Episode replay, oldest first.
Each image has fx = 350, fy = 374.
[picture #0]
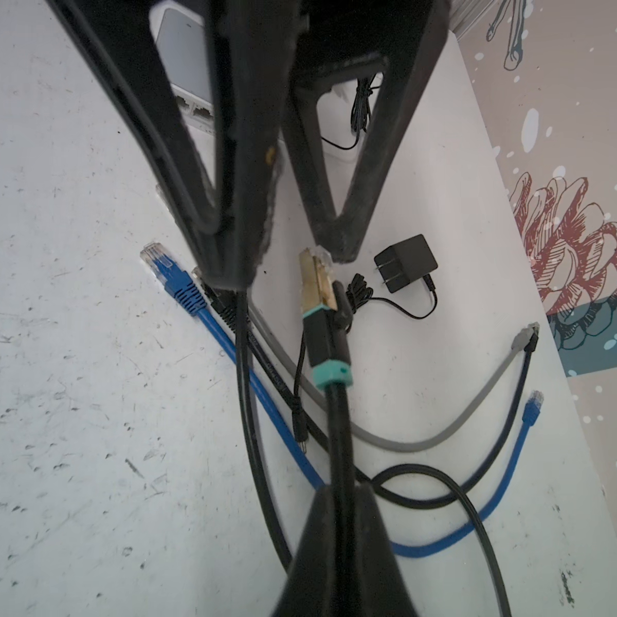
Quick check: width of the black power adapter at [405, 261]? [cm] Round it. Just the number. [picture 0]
3

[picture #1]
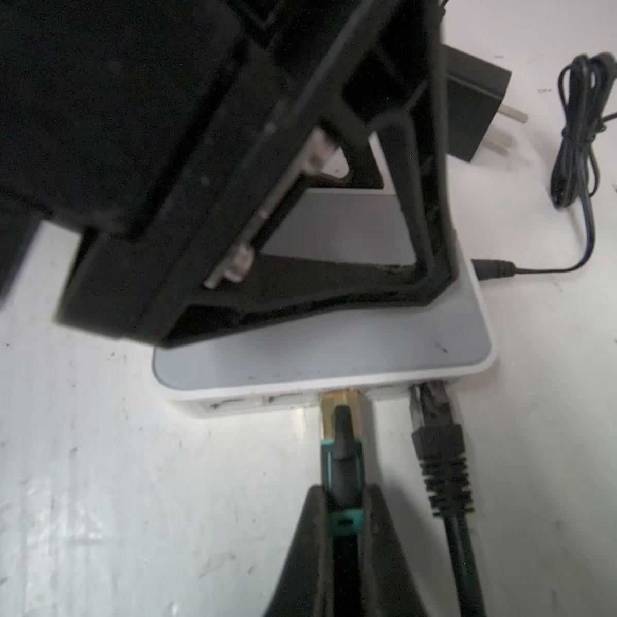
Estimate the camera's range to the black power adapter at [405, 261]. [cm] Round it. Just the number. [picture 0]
30

